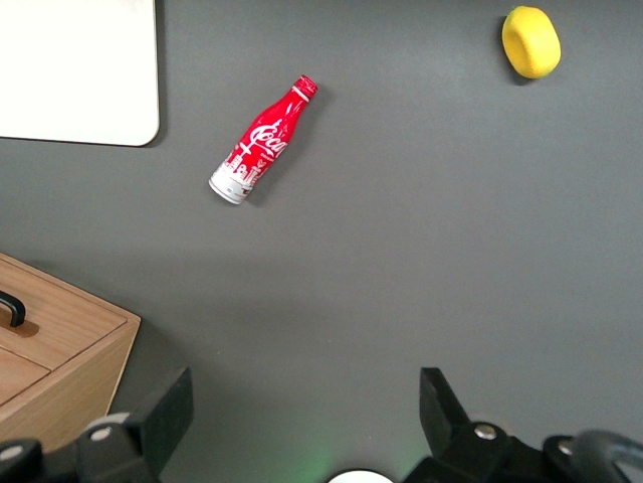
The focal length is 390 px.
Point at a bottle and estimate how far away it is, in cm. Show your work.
Pixel: (260, 151)
Opposite edges: (220, 196), (311, 80)
Size in the image = sqrt((311 - 220)^2 + (196 - 80)^2) = 147 px
True size ≈ 18.6 cm
Depth = focal length * true size / size in the image = 390 * 18.6 / 147 = 49.3 cm
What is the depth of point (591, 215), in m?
0.513
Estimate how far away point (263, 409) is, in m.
0.625
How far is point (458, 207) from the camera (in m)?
0.527
